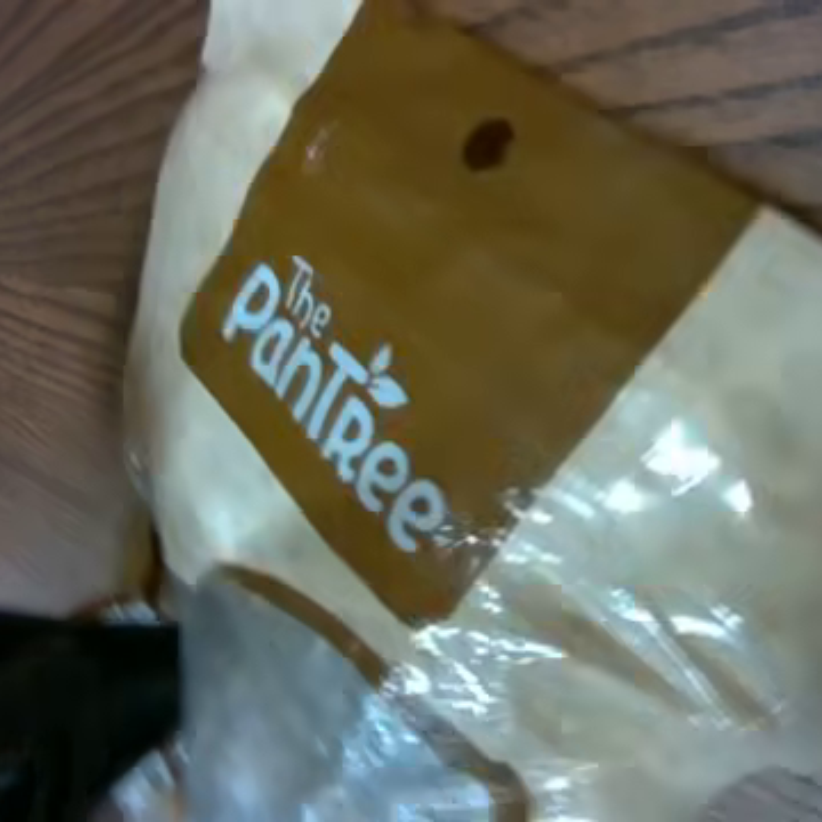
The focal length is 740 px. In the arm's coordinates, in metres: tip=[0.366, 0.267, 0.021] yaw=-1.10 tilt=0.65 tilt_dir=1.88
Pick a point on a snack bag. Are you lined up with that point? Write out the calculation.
Snack bag: pixel (617, 501)
Spot straight below the gripper: (601, 574)
Gap right in the image ≈ 0.009 m
Gap up in the image ≈ 0.022 m
Image right, in the arm's axes = (cos(yaw), sin(yaw)) = (cos(-1.10), sin(-1.10)) = (0.454, -0.891)
Image up, in the arm's axes = (-sin(yaw), cos(yaw)) = (0.891, 0.454)
Move = gap right × image right + gap up × image up = 0.009 × (0.454, -0.891) + 0.022 × (0.891, 0.454) = (0.024, 0.002) m
New position = tip + move = (0.366, 0.267) + (0.024, 0.002) = (0.390, 0.269) m
Length of the move = √(0.024² + 0.002²) = 0.024 m
Lined up (within 0.02 m)? 0.024 ≥ 0.02, so no
